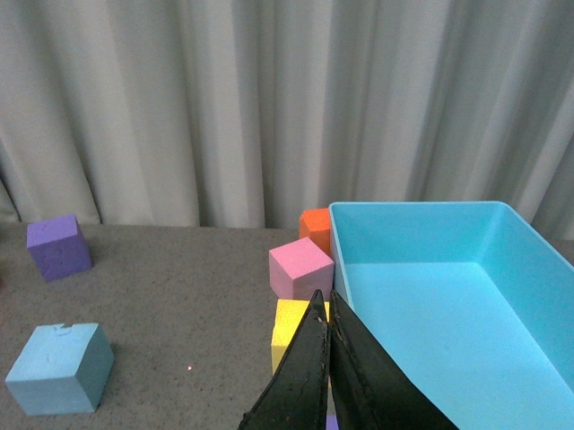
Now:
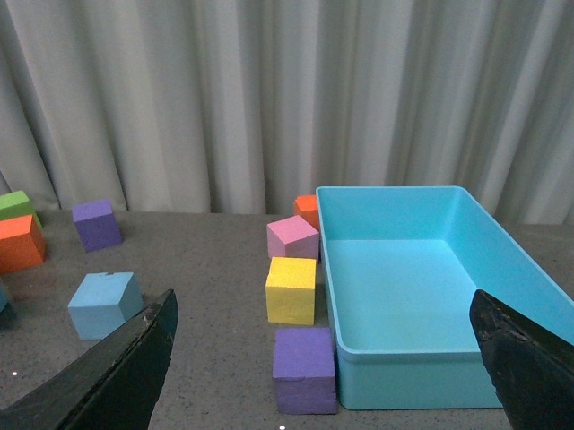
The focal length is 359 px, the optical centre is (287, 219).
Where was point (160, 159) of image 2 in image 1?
[138, 164]
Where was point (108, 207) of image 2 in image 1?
[73, 226]
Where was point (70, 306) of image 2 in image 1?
[8, 380]
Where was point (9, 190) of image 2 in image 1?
out of view
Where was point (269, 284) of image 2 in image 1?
[276, 342]
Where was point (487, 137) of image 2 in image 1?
[527, 138]
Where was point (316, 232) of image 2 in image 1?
[329, 262]
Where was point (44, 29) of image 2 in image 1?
out of view
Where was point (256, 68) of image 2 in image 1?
[253, 53]
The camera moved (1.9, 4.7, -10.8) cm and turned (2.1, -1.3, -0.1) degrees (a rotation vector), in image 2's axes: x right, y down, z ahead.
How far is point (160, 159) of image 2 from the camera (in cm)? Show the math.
Same point in image 1: (138, 164)
Lens distortion: small
Corrected for the turn = (138, 164) rotated by (-2.1, 1.3, 0.1) degrees = (148, 178)
Parallax in y = 178 - 159 = 19 px
Pixels from centre = 178 - 219 = -41 px
Depth = (focal length * move down - pixels from centre * move ahead) / parallax = (359 * 4.7 - (-41) * (-10.8)) / 19 = (1687.3 - 442.8) / 19 = 1244.5 / 19 = 65.5 cm
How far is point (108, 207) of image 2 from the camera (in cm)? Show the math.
Same point in image 1: (73, 226)
Lens distortion: small
Corrected for the turn = (73, 226) rotated by (-2.1, 1.3, 0.1) degrees = (84, 239)
Parallax in y = 239 - 207 = 32 px
Pixels from centre = 239 - 219 = 20 px
Depth = (focal length * move down - pixels from centre * move ahead) / parallax = (359 * 4.7 - 20 * (-10.8)) / 32 = (1687.3 - (-216)) / 32 = 1903.3 / 32 = 59.5 cm
